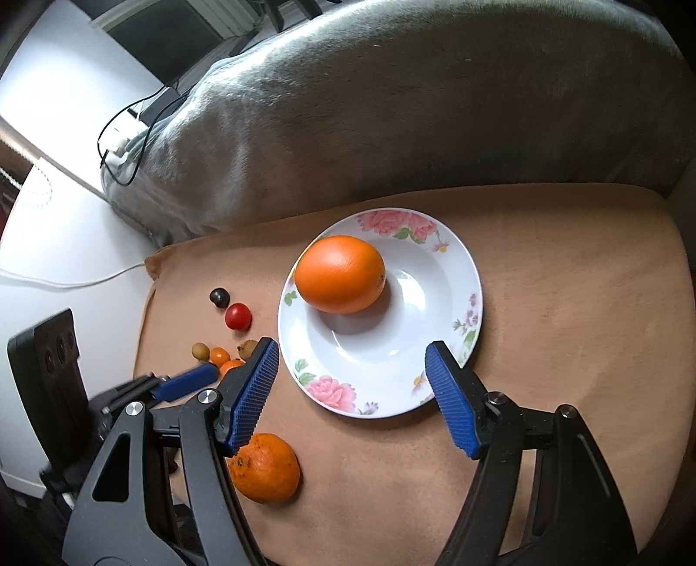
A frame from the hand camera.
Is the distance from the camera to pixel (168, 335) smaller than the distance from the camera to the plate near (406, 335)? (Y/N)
N.
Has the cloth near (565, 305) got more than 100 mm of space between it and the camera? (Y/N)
Y.
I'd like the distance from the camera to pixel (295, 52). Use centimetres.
12.9
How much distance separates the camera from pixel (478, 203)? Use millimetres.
220
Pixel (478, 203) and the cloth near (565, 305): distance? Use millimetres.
120
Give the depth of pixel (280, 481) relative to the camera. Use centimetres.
17.3
